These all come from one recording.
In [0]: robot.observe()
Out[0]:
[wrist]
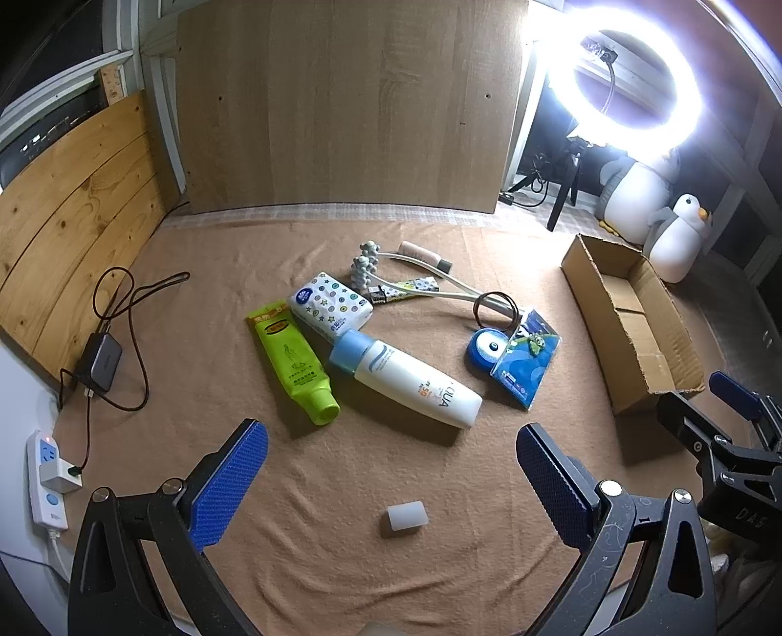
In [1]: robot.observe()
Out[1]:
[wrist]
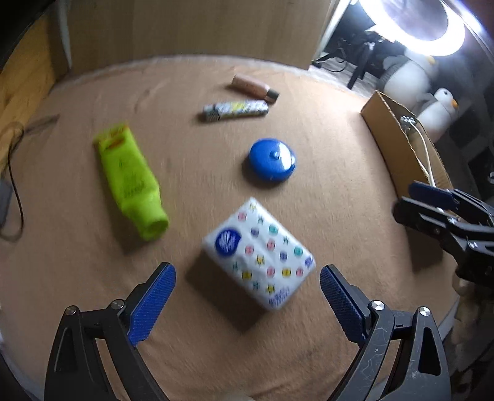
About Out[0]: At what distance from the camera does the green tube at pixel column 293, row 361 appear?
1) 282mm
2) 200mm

1

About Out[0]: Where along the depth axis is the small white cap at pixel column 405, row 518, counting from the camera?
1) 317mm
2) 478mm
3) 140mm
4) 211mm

4

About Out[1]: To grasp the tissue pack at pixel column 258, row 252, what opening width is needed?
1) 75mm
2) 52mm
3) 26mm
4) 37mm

1

